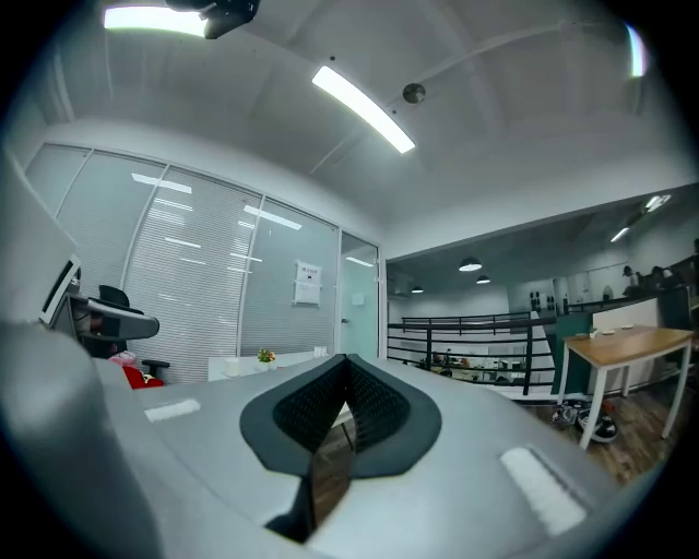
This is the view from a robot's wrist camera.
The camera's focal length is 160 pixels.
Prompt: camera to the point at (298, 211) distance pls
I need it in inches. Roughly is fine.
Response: 74 in

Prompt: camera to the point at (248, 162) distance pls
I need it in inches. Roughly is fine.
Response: 60 in

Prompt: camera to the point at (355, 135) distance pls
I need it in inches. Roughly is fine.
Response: 70 in

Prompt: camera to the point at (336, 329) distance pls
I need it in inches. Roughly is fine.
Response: 79 in

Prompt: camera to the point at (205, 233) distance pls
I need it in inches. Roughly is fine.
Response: 47 in

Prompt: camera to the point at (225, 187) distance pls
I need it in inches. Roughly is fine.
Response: 53 in

